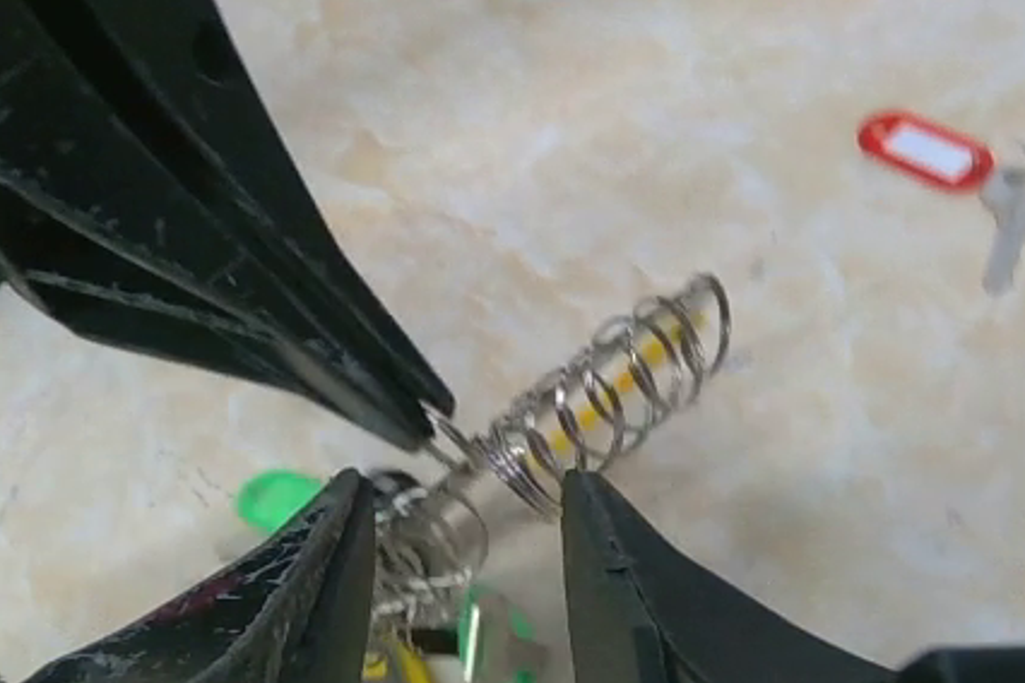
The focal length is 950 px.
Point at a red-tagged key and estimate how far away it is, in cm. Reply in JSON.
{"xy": [956, 162], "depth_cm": 31.9}
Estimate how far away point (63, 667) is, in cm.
7.6
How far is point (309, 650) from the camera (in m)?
0.089
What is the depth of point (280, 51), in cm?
47.2
